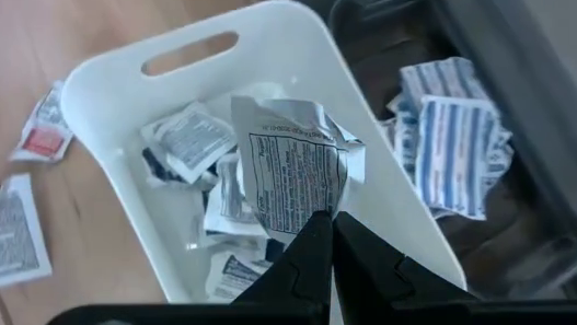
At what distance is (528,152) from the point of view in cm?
26.5

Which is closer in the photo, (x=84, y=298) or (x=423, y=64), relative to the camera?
(x=84, y=298)

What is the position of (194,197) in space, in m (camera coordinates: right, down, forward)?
(-0.060, 0.023, 0.232)

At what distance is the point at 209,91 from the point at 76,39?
0.103 meters

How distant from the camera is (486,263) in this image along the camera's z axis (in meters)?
0.266

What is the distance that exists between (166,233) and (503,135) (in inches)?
9.91

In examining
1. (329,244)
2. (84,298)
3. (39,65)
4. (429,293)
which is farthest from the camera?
(39,65)

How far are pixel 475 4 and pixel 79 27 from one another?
0.942 ft

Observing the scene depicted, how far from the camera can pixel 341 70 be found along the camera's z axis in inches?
7.84

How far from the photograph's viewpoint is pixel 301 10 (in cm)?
20.2

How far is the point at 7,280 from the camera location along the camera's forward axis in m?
0.211

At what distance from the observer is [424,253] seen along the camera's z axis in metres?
0.193

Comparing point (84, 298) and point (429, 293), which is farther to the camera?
point (84, 298)

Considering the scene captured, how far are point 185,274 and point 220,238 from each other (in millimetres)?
39

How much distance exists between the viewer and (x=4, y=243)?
21.1cm

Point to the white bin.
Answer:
(176, 62)

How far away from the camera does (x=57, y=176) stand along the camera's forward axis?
23.2cm

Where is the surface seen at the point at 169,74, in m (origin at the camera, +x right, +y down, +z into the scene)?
(-0.069, -0.051, 0.212)
